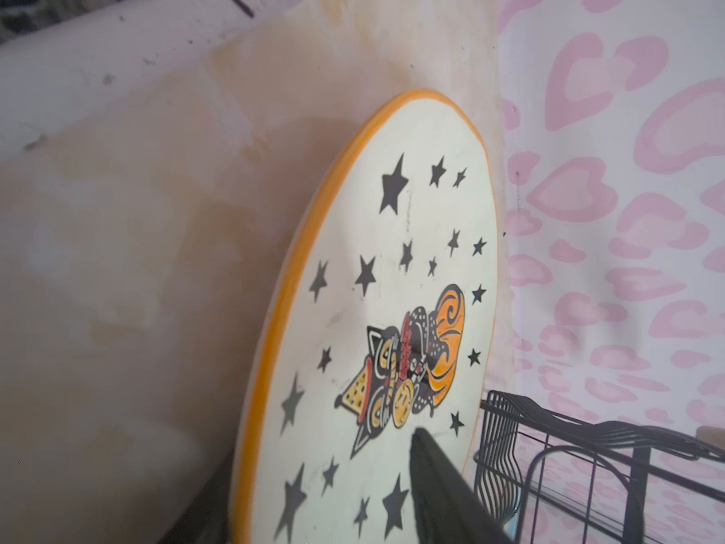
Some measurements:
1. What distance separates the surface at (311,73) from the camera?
0.096 metres, roughly.
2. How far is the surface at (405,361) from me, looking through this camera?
It's 0.151 metres away.
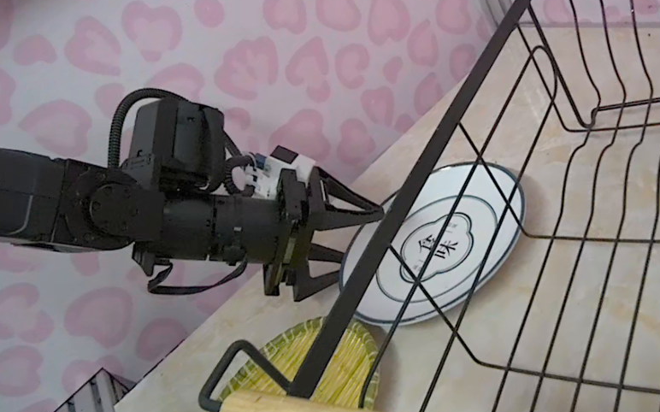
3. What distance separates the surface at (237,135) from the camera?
0.784 metres, roughly.
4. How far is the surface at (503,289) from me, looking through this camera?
It's 0.476 metres away.
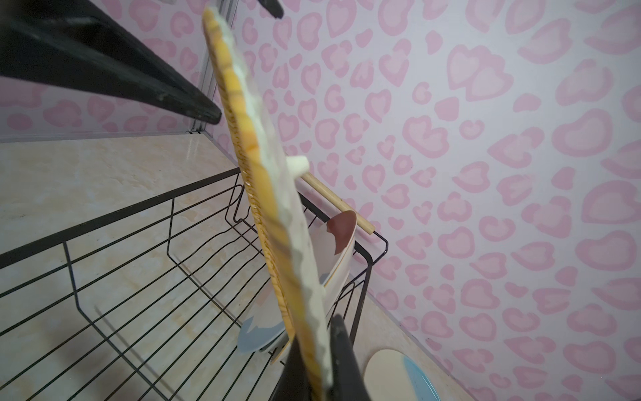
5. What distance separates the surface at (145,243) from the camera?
0.401 metres, roughly.
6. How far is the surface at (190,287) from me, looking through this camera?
It's 0.388 metres away.
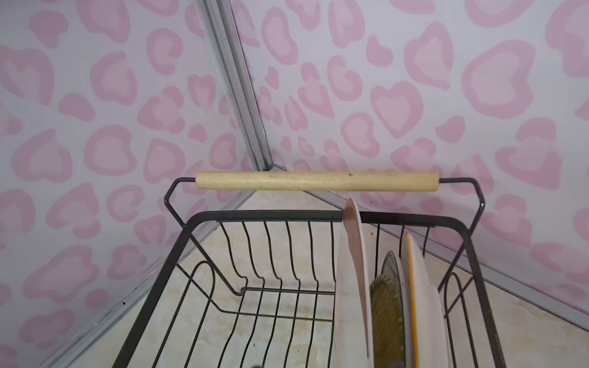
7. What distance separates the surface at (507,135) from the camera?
0.312 metres, roughly.
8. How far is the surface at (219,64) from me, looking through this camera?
It's 0.537 metres away.
